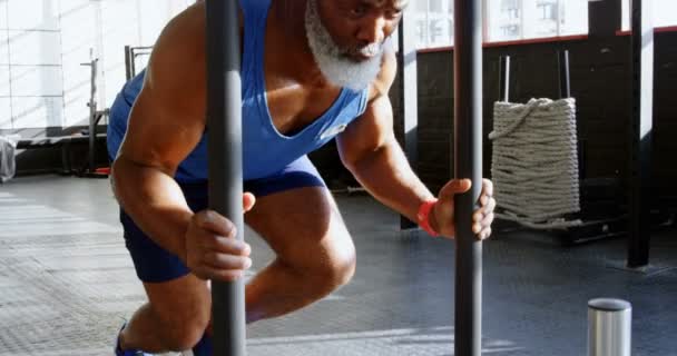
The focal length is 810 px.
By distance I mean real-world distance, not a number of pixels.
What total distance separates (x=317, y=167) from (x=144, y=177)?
4844 mm

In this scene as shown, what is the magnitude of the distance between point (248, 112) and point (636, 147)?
7.07 feet

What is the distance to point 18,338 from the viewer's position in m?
2.45

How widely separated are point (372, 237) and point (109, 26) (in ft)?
17.0

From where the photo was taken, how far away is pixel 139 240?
1673 millimetres

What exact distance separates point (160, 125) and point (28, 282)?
7.42 feet

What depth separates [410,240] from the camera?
3.90 metres

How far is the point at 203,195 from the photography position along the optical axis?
1.71 metres

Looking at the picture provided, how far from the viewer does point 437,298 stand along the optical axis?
2.79m

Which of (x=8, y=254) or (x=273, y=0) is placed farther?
(x=8, y=254)

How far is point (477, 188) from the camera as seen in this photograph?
0.97 m

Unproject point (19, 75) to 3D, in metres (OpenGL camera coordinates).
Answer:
(-3.07, 0.99, -7.78)

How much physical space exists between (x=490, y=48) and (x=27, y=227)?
9.59 ft

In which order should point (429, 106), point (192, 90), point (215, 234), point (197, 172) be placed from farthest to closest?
point (429, 106), point (197, 172), point (192, 90), point (215, 234)

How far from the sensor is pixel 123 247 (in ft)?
13.0

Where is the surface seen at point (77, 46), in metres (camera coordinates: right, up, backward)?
(-2.60, 1.31, -8.05)

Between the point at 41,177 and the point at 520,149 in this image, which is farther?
the point at 41,177

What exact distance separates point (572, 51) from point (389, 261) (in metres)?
1.77

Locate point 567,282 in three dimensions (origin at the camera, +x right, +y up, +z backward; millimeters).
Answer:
(844, -384, -2980)

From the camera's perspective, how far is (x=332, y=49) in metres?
1.26

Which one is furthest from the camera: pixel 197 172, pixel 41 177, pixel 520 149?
pixel 41 177

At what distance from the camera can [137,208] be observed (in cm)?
121

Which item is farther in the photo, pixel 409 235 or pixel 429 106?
pixel 429 106
